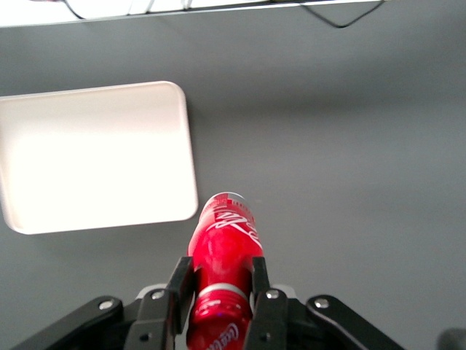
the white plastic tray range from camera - 0.534m
